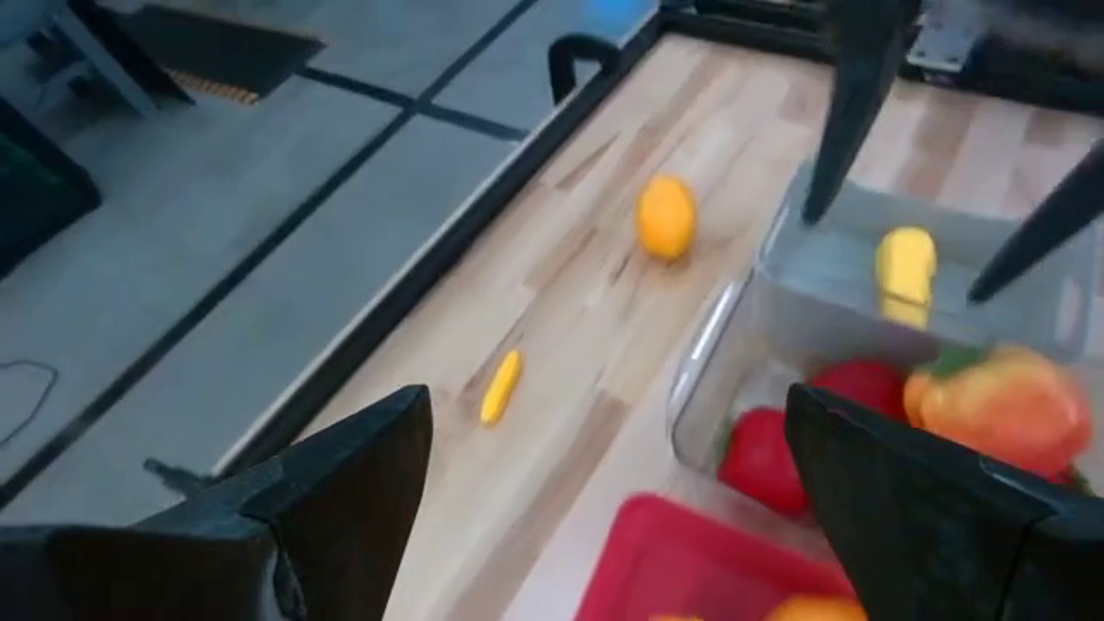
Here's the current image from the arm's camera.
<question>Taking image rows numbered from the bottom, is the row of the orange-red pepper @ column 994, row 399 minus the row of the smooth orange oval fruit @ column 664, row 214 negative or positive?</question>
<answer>negative</answer>
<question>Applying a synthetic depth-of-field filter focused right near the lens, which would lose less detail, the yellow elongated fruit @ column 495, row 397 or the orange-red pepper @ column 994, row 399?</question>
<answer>the orange-red pepper</answer>
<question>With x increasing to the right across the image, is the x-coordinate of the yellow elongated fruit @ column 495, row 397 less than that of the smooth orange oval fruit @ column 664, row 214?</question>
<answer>yes</answer>
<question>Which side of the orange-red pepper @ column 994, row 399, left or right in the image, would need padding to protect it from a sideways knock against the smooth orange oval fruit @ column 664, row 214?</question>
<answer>left</answer>
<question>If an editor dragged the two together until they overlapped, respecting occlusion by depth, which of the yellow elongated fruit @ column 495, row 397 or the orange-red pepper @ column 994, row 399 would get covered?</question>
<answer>the yellow elongated fruit</answer>
